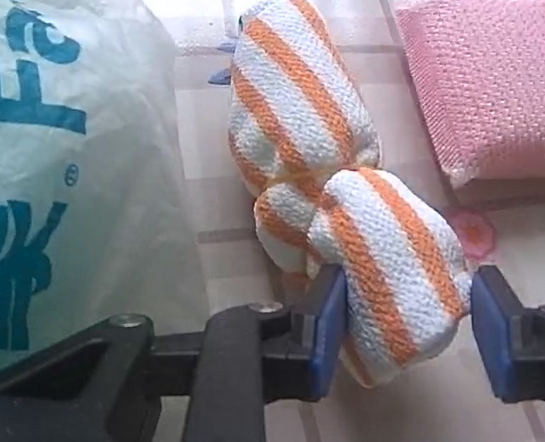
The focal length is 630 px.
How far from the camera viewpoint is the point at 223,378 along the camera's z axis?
3.29 inches

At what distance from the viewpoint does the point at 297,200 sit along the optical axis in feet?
0.53

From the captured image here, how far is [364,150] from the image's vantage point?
0.16 meters

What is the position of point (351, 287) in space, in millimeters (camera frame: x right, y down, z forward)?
(17, 14, 136)

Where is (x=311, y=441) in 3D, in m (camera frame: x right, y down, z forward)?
(0.009, 0.068, 0.186)

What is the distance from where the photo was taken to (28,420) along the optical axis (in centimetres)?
7.3

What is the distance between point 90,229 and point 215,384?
0.04 m

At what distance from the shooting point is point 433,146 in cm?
24.1

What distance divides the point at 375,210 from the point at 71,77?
0.231 feet

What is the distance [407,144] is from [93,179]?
6.15 inches

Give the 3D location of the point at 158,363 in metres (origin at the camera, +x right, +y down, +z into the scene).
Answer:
(-0.018, 0.022, 0.097)

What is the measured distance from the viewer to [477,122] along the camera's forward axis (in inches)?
8.30

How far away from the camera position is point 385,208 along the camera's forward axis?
0.453 feet

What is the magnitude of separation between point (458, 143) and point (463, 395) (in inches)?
3.49

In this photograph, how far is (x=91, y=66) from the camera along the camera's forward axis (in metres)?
0.11

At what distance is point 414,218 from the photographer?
13.7 centimetres

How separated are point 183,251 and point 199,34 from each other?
131mm
